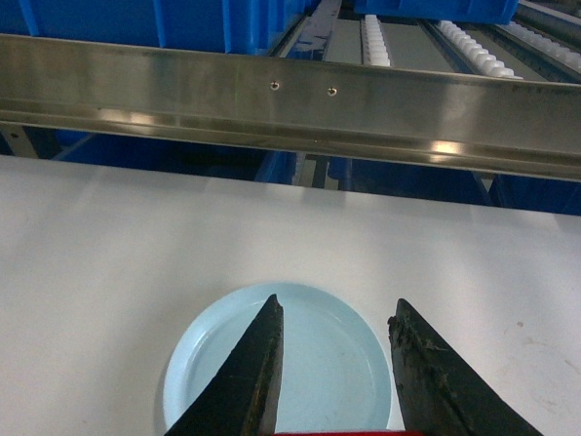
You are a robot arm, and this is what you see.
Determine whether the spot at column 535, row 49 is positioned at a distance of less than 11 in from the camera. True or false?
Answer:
false
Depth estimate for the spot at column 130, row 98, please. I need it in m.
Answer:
about 0.415 m
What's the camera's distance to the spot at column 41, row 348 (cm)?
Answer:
about 34.8 cm
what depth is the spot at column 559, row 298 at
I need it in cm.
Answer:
about 39.9 cm
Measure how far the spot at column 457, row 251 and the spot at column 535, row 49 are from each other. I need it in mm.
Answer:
about 459 mm
